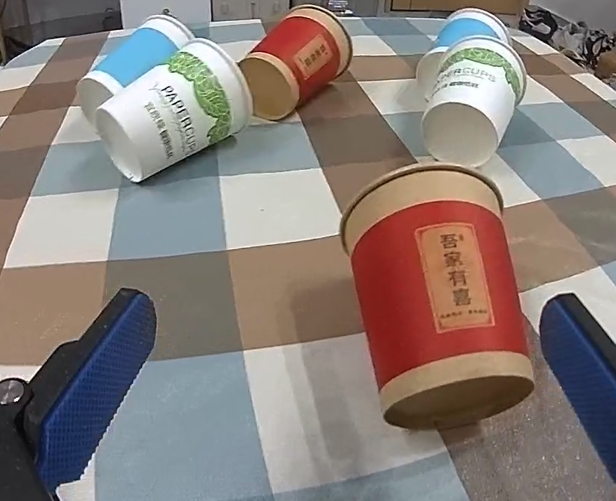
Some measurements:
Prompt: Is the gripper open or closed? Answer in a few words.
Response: It is open.

Prompt: What is the direct line distance between the red paper cup at column 438, row 290 and the green-print white cup at column 175, row 121? Answer in a sentence.
Response: They're about 18.6 centimetres apart.

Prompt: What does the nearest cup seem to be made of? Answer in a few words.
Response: Paper or cardboard.

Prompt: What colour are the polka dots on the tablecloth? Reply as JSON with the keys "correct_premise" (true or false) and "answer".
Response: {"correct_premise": false, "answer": "The tablecloth has no polka dots; it has a checked pattern in blue, brown and white."}

Prompt: the depth at the blue cup at column 134, row 57? Tell me briefly.
Response: Depth: 29.0 centimetres.

Prompt: Tell which is farther away: point column 537, row 131 or the green-print white cup at column 175, row 121. Answer in a sentence.
Response: Point column 537, row 131 is further away.

